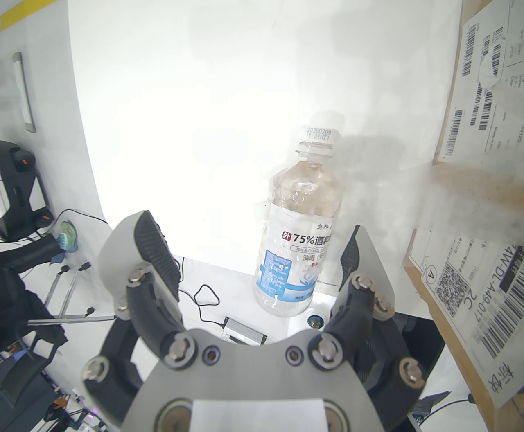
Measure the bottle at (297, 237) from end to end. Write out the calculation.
True size ≈ 17.3 cm
Edge pixels: (284, 316), (316, 127)
Apparent size = √((316 - 284)² + (316 - 127)²) = 192 px
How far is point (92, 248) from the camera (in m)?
1.427
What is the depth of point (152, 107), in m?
0.223
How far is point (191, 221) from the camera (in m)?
0.270
